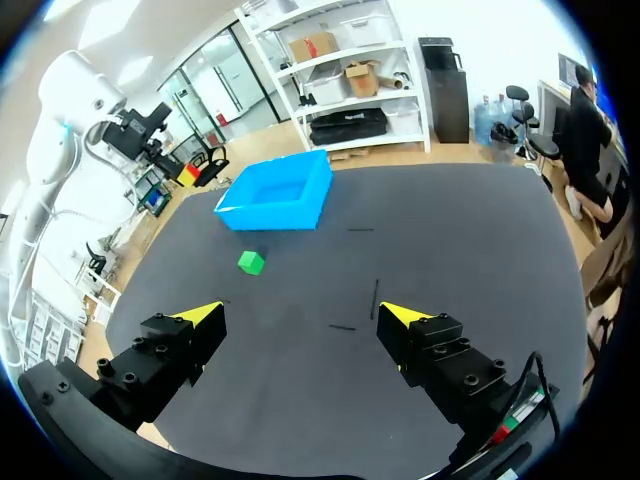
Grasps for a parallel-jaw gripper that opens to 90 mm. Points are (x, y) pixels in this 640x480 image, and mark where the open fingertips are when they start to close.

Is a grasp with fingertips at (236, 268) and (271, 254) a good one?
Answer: Yes

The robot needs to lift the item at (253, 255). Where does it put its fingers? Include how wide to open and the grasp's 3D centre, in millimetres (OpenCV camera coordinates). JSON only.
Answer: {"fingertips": [[247, 279], [259, 252]], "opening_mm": 59, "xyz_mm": [-99, 60, 374]}

